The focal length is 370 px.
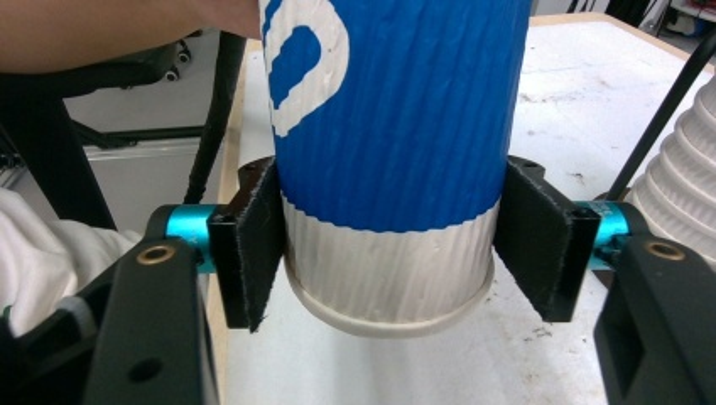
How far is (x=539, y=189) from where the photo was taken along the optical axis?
0.270 feet

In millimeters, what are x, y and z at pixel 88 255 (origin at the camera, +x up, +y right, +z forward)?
(-39, -192, 260)

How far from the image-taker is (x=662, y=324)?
5.4cm

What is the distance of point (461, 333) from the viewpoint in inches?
7.58

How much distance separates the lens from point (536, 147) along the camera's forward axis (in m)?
0.31

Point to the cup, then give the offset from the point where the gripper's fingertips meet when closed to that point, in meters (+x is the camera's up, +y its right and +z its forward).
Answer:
[397, 127], offset (0.021, -0.001, -0.041)

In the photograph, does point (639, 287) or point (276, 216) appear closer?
point (639, 287)

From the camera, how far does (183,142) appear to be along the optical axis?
4.479ft

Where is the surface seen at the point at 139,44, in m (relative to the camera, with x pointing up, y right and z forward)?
(0.122, -0.170, 0.284)

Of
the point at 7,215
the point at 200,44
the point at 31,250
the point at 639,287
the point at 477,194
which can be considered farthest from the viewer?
the point at 200,44

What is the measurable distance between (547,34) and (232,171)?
456 mm

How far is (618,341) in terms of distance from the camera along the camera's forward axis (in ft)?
0.23

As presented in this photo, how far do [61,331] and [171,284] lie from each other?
0.02 metres

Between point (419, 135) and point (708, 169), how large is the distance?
16.8cm

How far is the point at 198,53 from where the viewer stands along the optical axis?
1.96 m

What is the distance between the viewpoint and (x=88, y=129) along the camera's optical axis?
1.30 m

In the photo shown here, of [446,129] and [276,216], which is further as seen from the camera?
[276,216]

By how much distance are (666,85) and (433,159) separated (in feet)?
1.49
